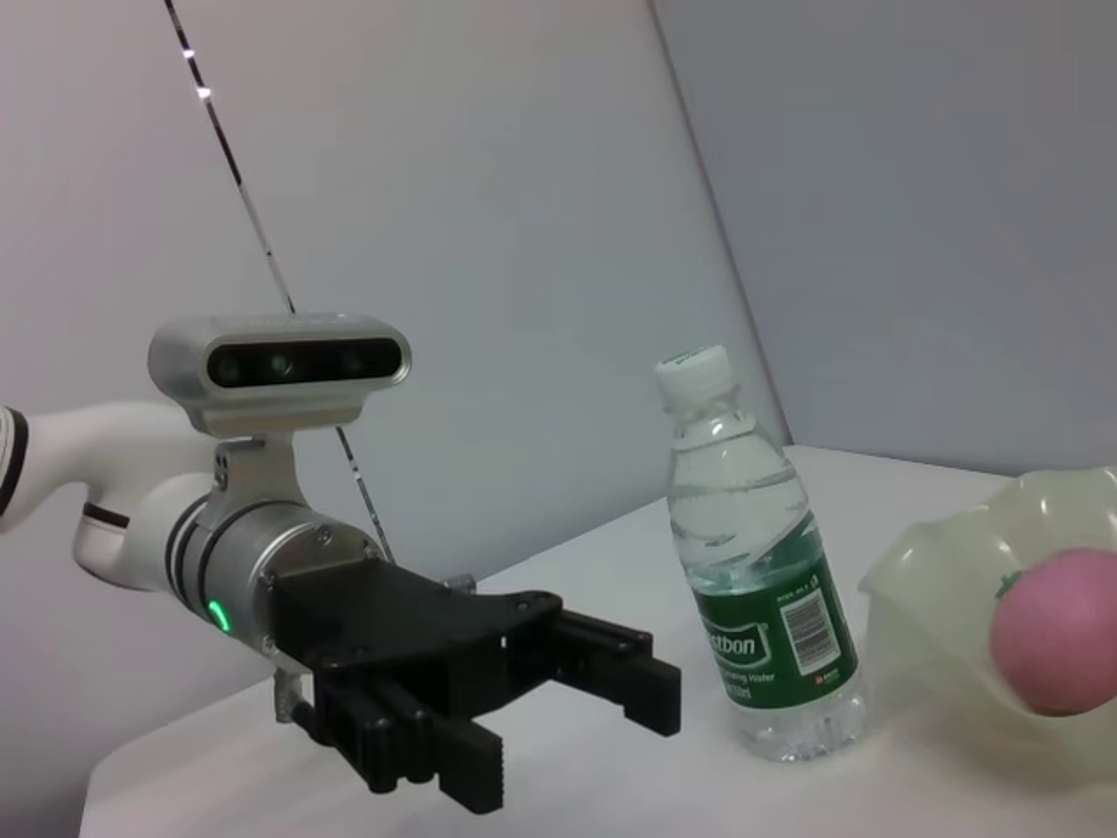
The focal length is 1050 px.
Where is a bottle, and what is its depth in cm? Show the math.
Position in the image: (742, 522)
Opposite edges: (685, 354), (819, 755)
Apparent size = sqrt((819 - 685)^2 + (755 - 354)^2) = 423 px
Physical size: about 17.8 cm
Depth = focal length * physical size / apparent size = 1050 * 17.8 / 423 = 44.2 cm
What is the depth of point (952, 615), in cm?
47.3
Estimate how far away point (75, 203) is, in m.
0.731
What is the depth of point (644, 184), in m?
0.862
